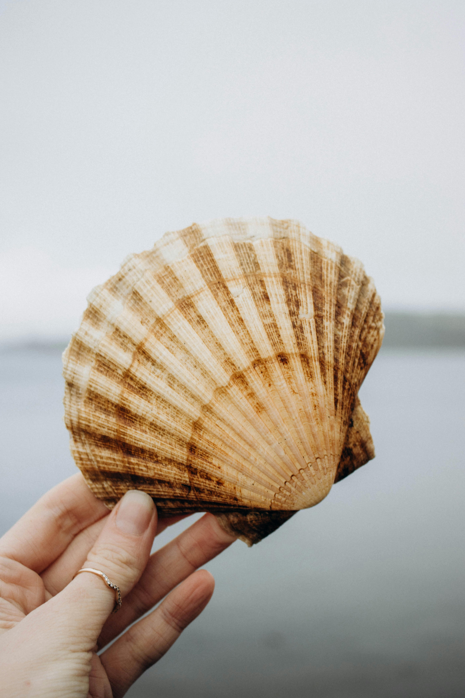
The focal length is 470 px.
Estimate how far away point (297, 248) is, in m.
0.176
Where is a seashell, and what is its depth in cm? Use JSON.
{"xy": [225, 372], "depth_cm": 16.2}
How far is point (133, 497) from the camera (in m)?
0.175
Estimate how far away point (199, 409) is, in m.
0.163
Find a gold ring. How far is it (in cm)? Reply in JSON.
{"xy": [108, 583], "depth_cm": 15.7}
